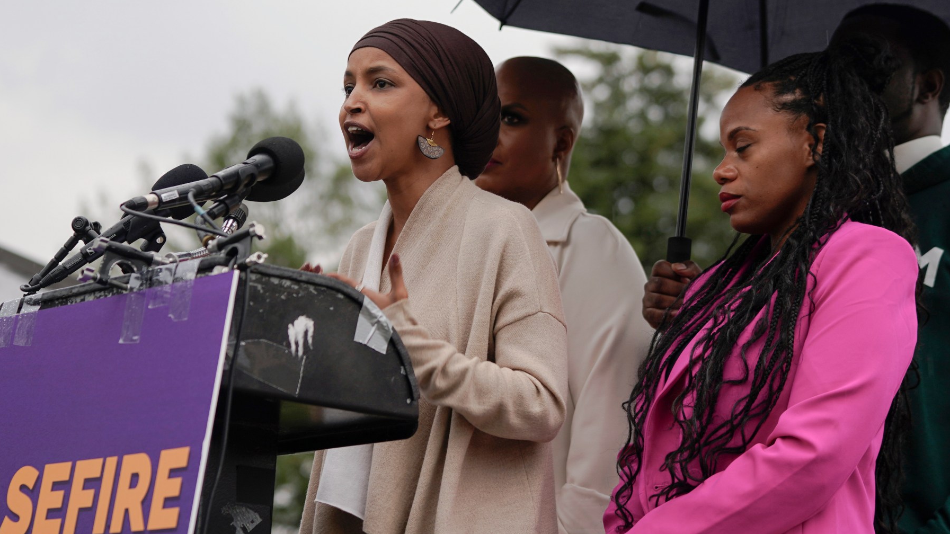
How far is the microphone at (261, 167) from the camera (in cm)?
268.9
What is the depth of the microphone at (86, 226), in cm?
242.4
